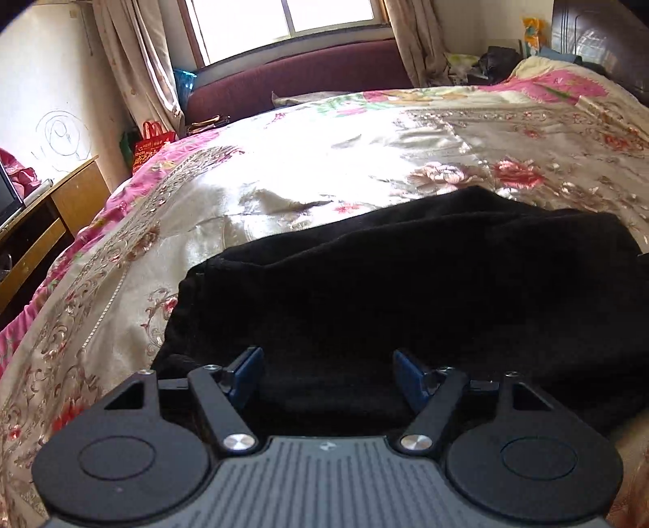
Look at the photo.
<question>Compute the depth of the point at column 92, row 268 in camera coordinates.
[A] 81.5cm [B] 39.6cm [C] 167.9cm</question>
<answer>[B] 39.6cm</answer>
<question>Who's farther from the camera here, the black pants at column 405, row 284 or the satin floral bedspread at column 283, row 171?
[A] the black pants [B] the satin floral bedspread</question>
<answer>[B] the satin floral bedspread</answer>
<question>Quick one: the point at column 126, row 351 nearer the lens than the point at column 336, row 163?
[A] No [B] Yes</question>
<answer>[B] Yes</answer>
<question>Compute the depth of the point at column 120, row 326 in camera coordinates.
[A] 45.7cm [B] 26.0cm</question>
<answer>[B] 26.0cm</answer>
